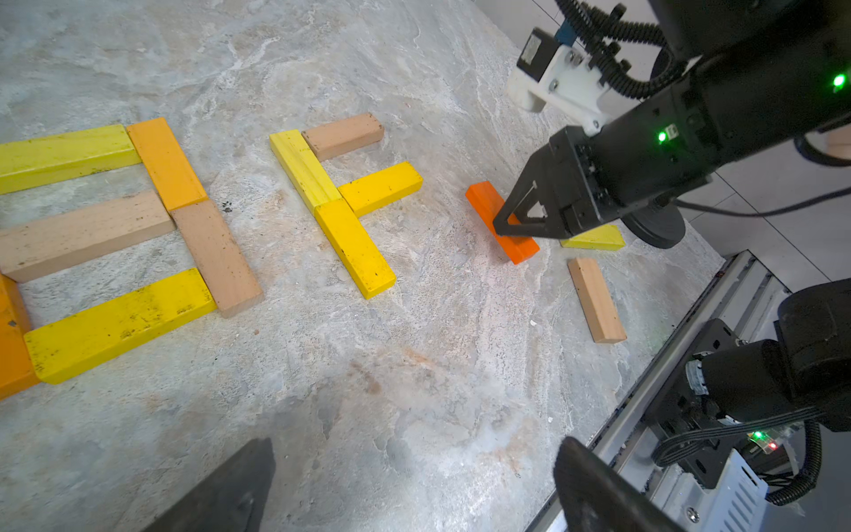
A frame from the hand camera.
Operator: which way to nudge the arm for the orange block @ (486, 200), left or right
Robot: right
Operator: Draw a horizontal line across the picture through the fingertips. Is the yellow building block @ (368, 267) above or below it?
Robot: above
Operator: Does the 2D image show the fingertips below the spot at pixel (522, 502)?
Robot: no
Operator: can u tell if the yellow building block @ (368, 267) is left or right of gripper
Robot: left
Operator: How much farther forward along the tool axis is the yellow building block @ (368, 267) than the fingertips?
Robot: 166 mm
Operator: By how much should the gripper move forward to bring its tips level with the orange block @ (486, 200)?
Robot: 259 mm
